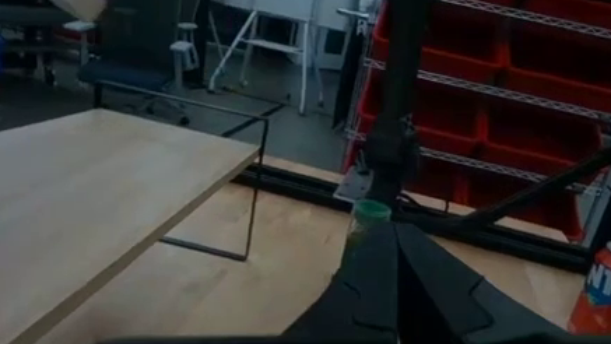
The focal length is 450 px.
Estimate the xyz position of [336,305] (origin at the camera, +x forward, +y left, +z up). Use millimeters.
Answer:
(66, -5, -19)

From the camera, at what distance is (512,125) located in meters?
2.172

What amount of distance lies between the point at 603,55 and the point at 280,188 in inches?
73.00

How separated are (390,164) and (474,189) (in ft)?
5.202

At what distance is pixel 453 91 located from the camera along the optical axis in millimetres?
2149

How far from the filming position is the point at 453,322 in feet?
0.201

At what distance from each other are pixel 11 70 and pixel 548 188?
4.398 m

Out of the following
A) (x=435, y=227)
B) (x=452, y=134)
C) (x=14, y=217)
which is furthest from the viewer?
(x=452, y=134)

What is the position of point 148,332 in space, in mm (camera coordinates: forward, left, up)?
(442, 144, -150)

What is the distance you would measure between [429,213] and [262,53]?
15.045 ft

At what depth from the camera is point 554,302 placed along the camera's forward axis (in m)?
0.604

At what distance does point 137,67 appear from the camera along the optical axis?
3356 mm

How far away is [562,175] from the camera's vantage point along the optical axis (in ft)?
2.190

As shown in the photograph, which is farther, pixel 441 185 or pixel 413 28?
pixel 441 185

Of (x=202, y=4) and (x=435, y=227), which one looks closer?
(x=435, y=227)

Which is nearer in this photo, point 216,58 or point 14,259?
point 14,259

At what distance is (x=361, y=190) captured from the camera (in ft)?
2.642

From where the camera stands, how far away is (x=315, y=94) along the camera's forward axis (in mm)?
5009

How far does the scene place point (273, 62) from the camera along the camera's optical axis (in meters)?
5.109

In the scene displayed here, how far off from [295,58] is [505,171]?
344.8cm

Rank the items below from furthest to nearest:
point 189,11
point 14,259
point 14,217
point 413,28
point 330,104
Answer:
point 330,104 → point 189,11 → point 413,28 → point 14,217 → point 14,259

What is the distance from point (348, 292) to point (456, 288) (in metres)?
0.017

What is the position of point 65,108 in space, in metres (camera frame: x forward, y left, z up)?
(3.488, 1.732, 0.464)
